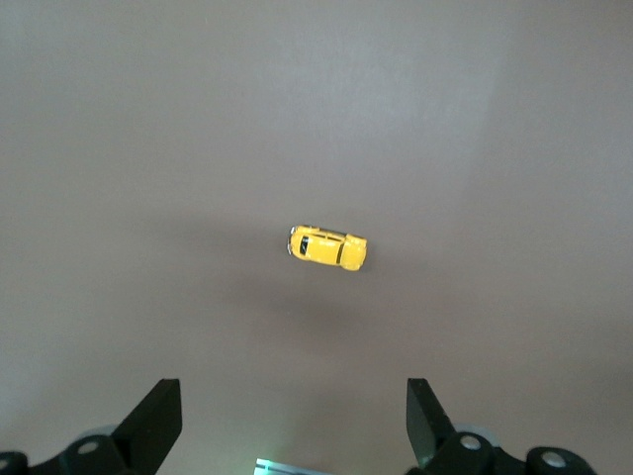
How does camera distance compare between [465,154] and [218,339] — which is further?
[218,339]

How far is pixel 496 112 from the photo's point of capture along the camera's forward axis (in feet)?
1.630

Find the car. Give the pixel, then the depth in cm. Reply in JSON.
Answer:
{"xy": [328, 247], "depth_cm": 51.3}

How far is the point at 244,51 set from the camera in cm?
48.9

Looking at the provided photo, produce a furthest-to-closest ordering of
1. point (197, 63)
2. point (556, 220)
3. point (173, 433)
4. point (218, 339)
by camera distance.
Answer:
1. point (218, 339)
2. point (556, 220)
3. point (197, 63)
4. point (173, 433)

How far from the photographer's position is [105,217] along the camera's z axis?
0.545m

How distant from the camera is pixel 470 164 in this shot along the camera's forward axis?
51.4 centimetres

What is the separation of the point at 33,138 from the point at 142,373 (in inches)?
14.87

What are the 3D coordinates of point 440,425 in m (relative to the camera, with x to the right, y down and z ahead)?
(0.037, 0.055, 0.115)

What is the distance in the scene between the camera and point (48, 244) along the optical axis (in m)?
0.557

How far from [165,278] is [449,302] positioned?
0.419 metres

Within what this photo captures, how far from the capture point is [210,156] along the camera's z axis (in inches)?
20.53

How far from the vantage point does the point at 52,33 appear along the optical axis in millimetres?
491

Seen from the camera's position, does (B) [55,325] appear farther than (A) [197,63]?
Yes

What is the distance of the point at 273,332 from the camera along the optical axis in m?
0.580

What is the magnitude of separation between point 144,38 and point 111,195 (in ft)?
0.703

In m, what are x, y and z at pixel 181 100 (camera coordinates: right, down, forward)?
(-0.183, -0.188, 0.506)

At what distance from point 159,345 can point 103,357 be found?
3.76 inches
